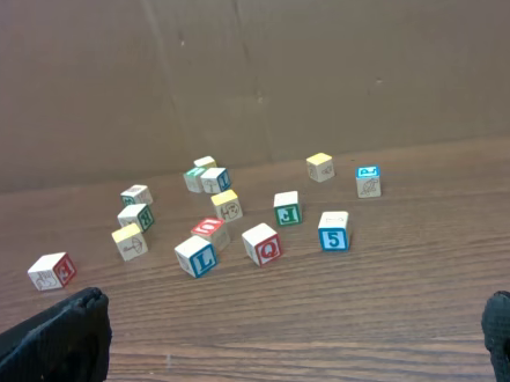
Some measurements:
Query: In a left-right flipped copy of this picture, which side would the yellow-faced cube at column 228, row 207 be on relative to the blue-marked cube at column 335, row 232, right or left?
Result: right
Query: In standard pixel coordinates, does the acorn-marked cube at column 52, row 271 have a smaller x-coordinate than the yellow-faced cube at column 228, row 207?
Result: yes
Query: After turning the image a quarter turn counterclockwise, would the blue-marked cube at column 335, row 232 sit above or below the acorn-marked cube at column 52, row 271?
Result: above
